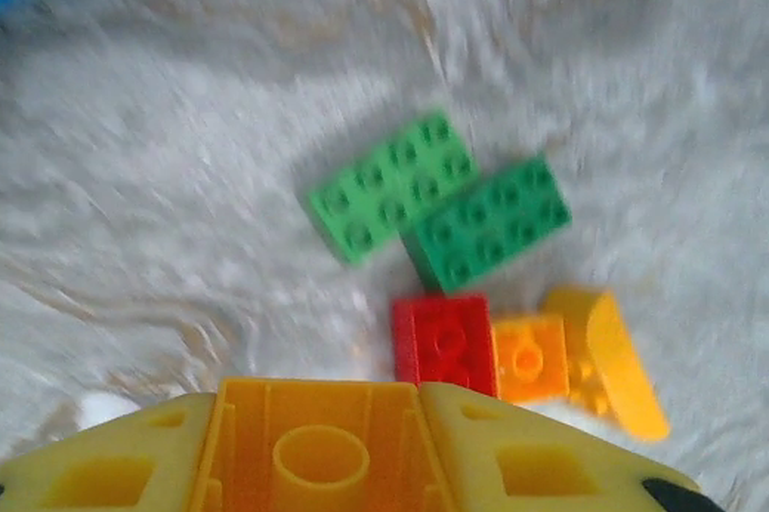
Estimate the yellow-orange lego near [528, 341]'s real width, not how big it looks in the image. (in centimetres) A rough figure will do. Digits only. 3
What is the depth value of the yellow-orange lego near [528, 341] (centimetres)? A rough figure will do. Digits only. 23
